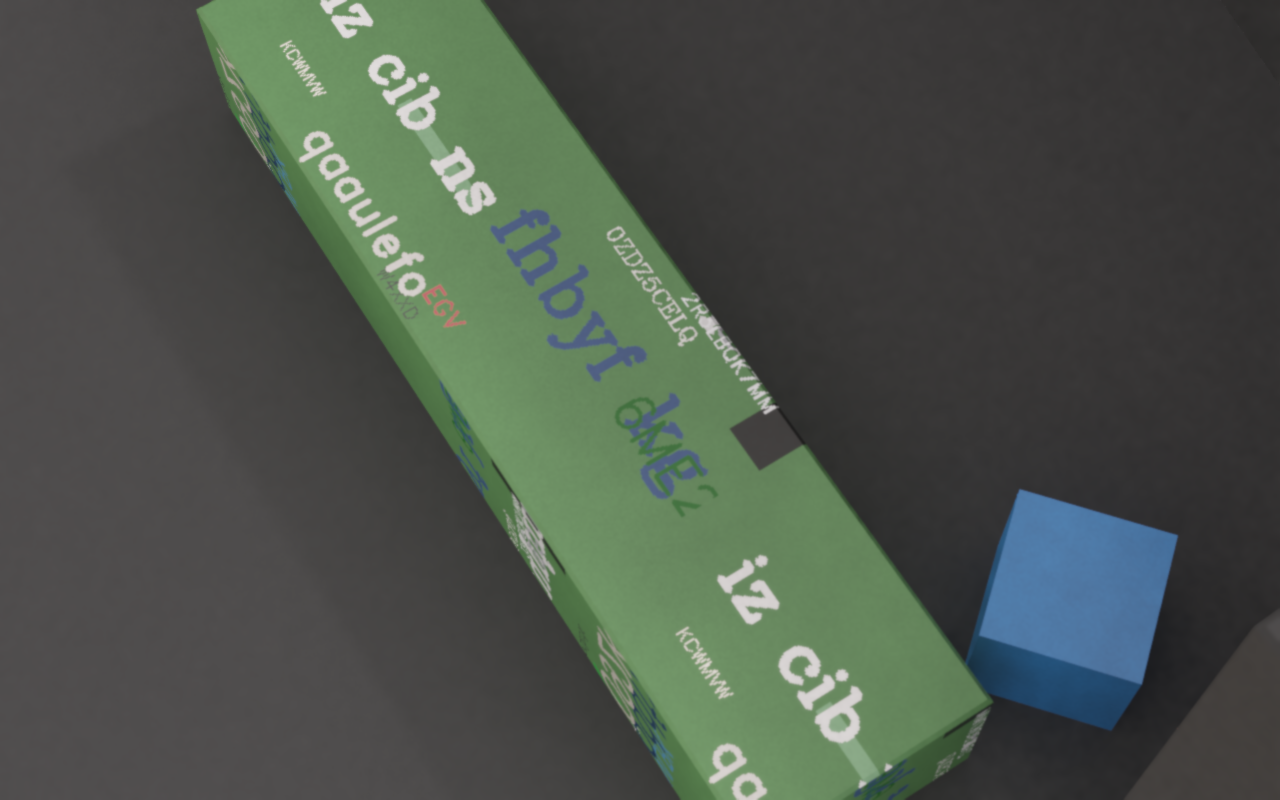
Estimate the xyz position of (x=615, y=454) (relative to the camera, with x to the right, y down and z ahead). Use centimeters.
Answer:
(-0.4, 1.0, 39.2)

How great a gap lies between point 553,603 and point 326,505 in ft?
0.161

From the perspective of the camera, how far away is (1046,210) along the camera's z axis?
17.87 inches

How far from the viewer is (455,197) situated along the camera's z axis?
41.4cm

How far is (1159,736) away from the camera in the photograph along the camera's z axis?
40.8cm

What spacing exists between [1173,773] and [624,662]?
0.111 m

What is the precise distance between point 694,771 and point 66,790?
0.393 ft

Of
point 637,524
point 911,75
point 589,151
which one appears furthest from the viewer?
point 911,75

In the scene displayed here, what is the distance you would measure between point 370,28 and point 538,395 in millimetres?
86

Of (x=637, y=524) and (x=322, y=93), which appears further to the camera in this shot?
(x=322, y=93)

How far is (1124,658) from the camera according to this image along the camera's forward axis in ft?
1.260

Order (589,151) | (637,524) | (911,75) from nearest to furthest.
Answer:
(637,524)
(589,151)
(911,75)

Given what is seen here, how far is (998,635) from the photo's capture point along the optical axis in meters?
0.386

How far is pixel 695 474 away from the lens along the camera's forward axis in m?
0.390

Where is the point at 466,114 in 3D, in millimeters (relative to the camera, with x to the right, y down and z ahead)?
(-33, -54, 421)

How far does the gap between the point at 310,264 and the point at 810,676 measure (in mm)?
144

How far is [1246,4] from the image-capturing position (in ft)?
1.526

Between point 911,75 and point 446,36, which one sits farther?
point 911,75

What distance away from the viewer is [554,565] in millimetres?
393

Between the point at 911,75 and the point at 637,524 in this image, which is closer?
the point at 637,524

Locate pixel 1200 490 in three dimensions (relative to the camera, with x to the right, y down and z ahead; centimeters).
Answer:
(10.9, 1.8, 42.8)

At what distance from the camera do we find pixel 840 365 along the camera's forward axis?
0.440 metres

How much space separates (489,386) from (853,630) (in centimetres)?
7.9
